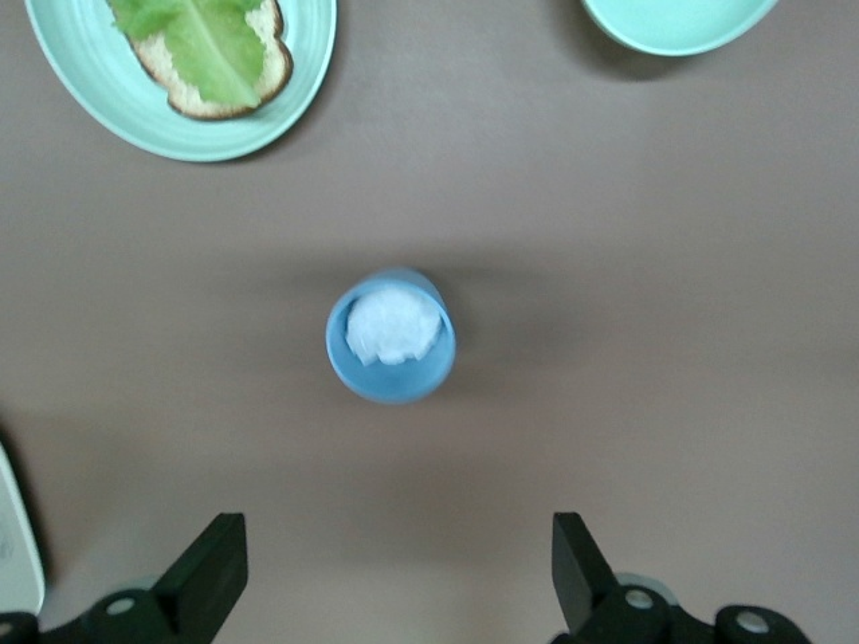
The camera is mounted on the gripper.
(1) Approach-axis distance from fingertips to the pale green bowl near (x=663, y=27), please.
Solution: 19.8 cm.
(2) What's the straight-line gap from fingertip to the bright cup near (x=404, y=383)?
Solution: 18.9 cm.
(3) how far to strafe and how far to raise or lower to aim at the pale green bowl near (x=663, y=27)
Solution: 16.2 cm right, then 24.4 cm up.
